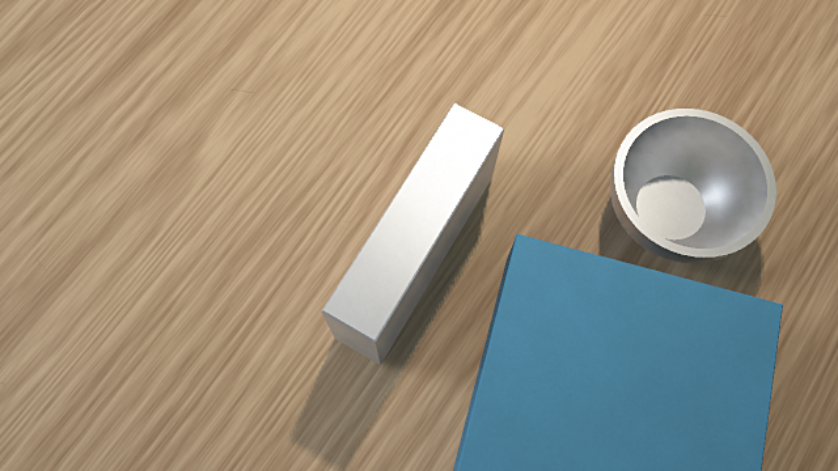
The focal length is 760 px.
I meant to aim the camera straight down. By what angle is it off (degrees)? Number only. 19
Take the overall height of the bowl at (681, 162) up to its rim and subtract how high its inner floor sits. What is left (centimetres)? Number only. 4.0
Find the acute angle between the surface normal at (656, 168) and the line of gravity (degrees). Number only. 44
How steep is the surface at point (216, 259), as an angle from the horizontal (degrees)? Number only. 0
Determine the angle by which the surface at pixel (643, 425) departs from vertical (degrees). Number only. 90
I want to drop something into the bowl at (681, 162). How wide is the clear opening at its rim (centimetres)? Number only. 7.7
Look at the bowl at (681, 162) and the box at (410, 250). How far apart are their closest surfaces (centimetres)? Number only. 6.3
